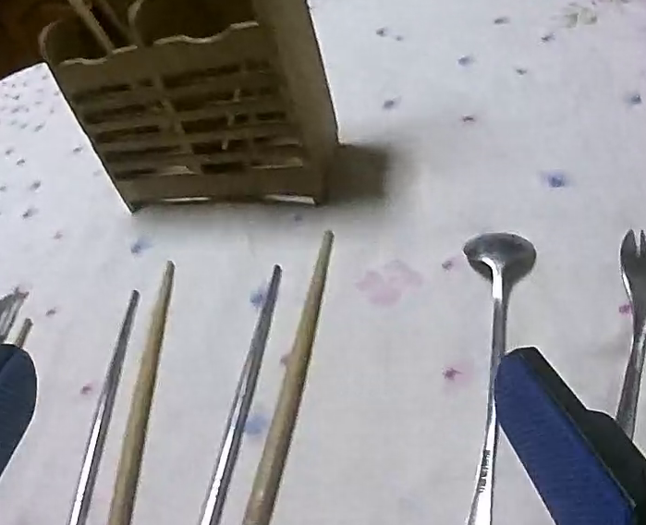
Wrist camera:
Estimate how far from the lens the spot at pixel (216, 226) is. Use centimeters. ~34.0 centimeters
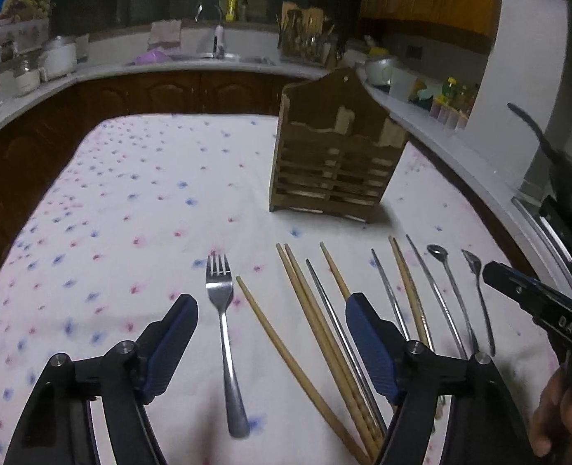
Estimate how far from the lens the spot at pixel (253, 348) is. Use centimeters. ~18.9 centimeters
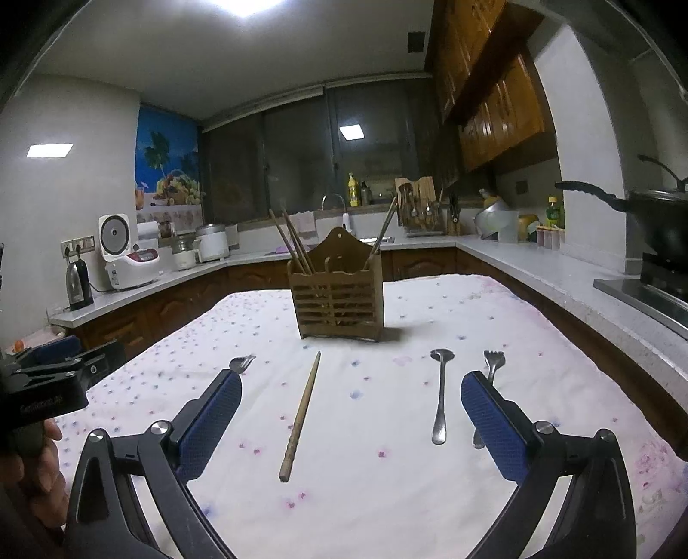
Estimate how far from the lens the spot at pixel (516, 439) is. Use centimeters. ~6.0 centimeters
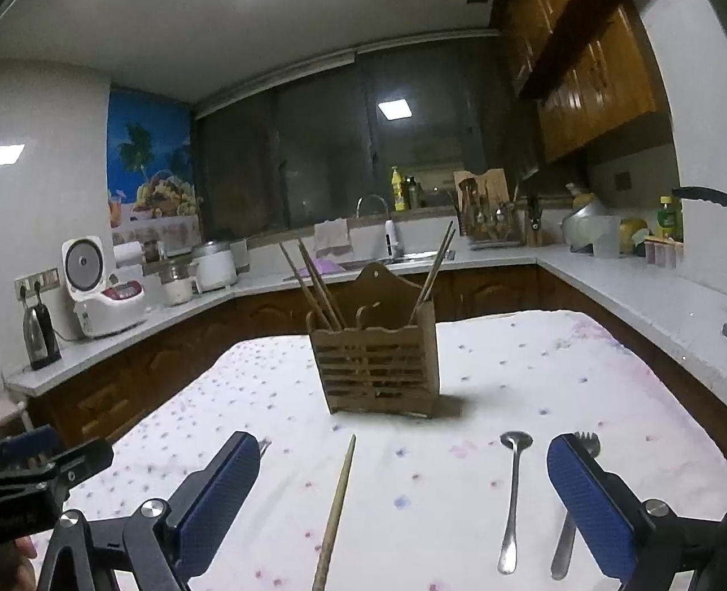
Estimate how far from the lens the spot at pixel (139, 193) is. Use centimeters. ~182.4 centimeters
